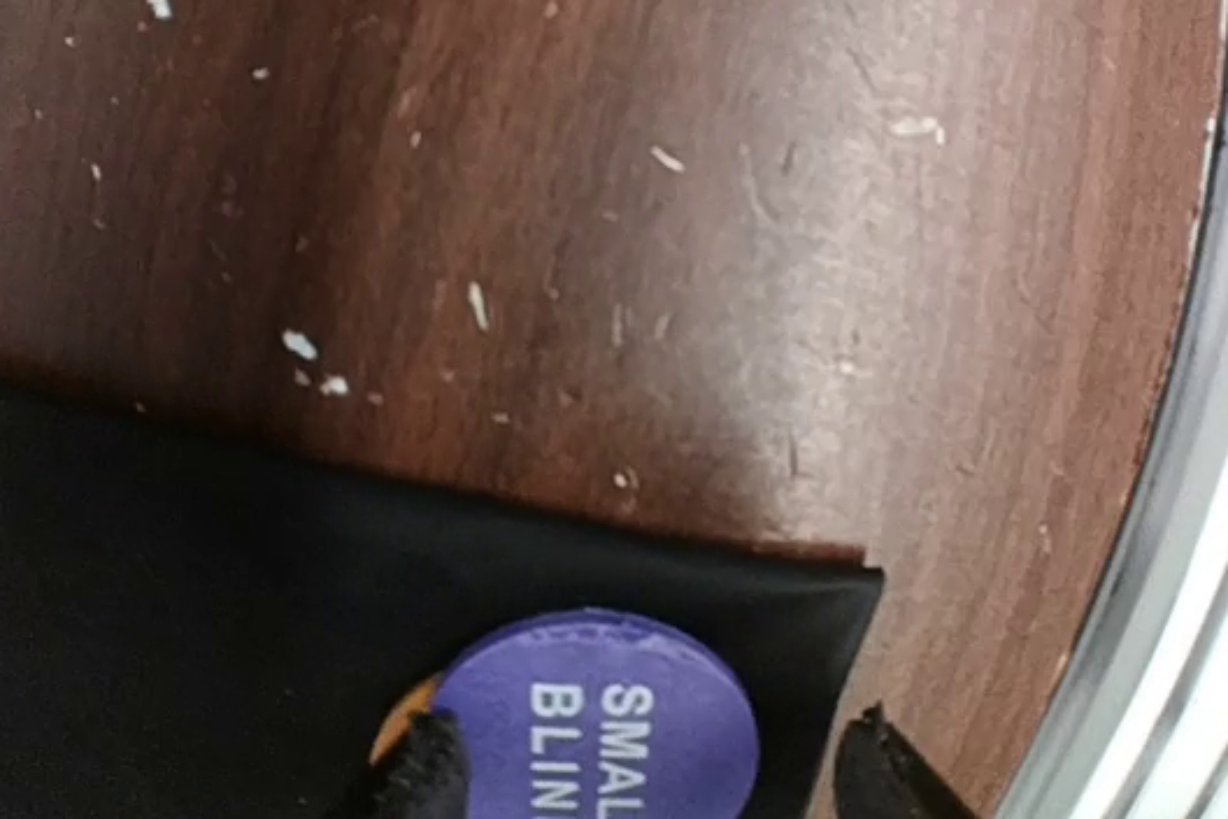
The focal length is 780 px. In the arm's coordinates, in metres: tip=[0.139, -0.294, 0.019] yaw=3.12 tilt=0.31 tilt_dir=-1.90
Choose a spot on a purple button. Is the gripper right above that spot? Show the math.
Purple button: at (612, 743)
Spot straight below the gripper: (648, 744)
Gap right in the picture ≈ -0.005 m
Gap up in the picture ≈ 0.001 m
Picture right, in the arm's axes = (cos(yaw), sin(yaw)) = (cos(3.12), sin(3.12)) = (-1.000, 0.022)
Picture up, in the arm's axes = (-sin(yaw), cos(yaw)) = (-0.022, -1.000)
Move = gap right × picture right + gap up × picture up = -0.005 × (-1.000, 0.022) + 0.001 × (-0.022, -1.000) = (0.005, -0.001) m
Goal = tip + move = (0.139, -0.294) + (0.005, -0.001) = (0.144, -0.295) m
Distance to move = √(0.005² + (-0.001)²) = 0.005 m
Lined up (within 0.02 m)? 0.005 < 0.02, so yes
